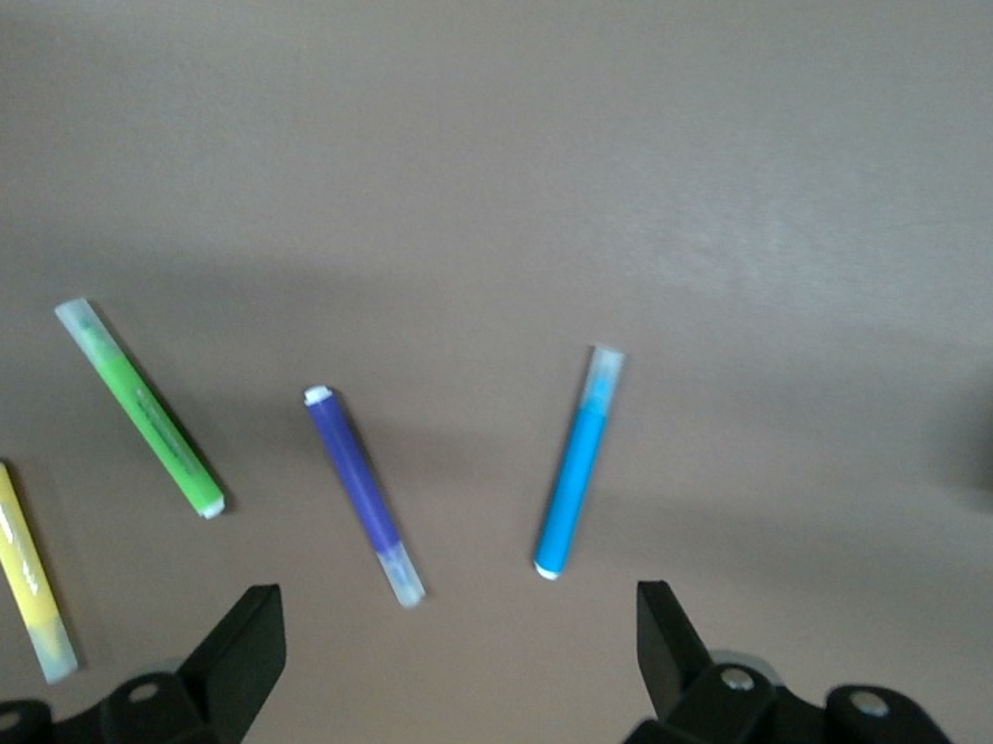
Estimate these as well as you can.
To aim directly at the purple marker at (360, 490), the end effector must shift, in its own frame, down.
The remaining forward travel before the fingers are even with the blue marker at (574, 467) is 6.2 in.
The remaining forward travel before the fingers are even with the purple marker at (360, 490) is 6.1 in.
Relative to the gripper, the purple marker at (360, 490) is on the left.
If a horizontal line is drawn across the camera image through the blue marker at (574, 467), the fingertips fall below it.
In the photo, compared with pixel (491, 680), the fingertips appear higher.
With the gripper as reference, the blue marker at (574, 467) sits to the right.
